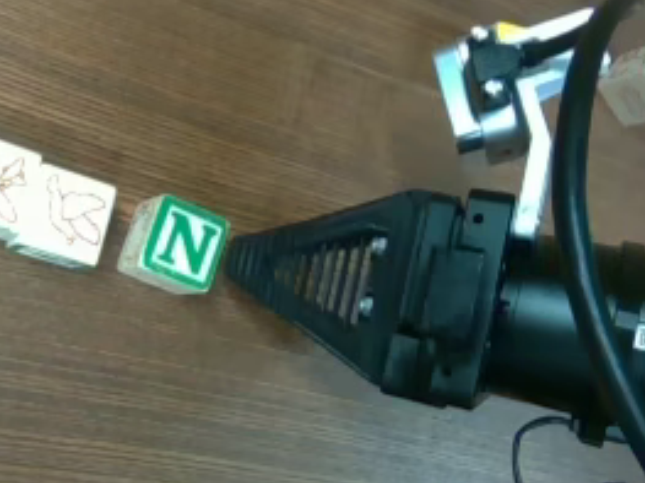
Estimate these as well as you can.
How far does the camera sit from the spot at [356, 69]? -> About 37.5 centimeters.
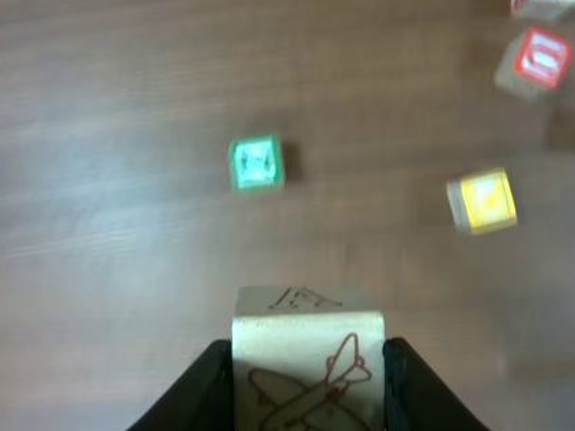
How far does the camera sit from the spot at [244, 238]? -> About 30.7 centimeters.
